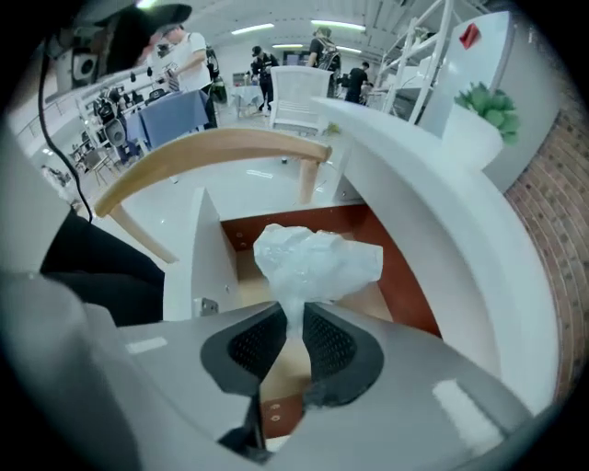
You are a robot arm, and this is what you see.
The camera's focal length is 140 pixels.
Measured in 3D, the distance from the point at (239, 234) to the drawer seen at (207, 261) is 0.096 m.
In this image, the depth of the drawer seen at (207, 261) is roughly 0.134 m.
The range from the camera to the point at (405, 294) is 0.190 m.
The Euclidean distance from the point at (283, 201) to the point at (241, 195) measures 0.458 m.
Of the point at (397, 310) and the point at (234, 202), the one nearer the lens is the point at (397, 310).
